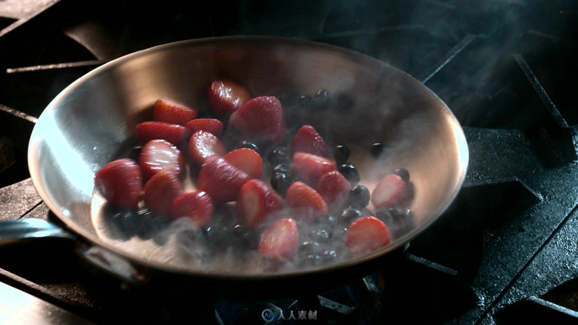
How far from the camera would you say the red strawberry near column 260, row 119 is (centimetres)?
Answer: 41.6
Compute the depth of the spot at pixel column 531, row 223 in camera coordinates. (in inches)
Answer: 15.1
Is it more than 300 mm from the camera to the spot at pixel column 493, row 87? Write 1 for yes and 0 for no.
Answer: 1
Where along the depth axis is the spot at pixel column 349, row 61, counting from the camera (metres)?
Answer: 0.434
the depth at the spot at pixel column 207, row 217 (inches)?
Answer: 14.0
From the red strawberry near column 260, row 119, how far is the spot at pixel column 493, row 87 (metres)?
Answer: 0.216
